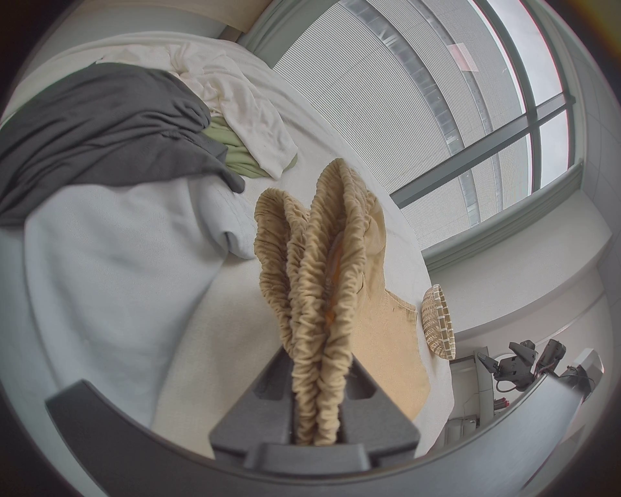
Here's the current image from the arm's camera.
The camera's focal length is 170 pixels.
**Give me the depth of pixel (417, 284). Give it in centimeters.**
60.7 cm.

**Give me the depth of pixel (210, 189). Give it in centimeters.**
11.5 cm.

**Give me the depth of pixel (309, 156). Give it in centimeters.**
35.2 cm.

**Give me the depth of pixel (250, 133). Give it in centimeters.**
20.0 cm.

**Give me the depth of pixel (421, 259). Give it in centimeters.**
102.3 cm.

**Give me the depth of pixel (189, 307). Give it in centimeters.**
9.7 cm.

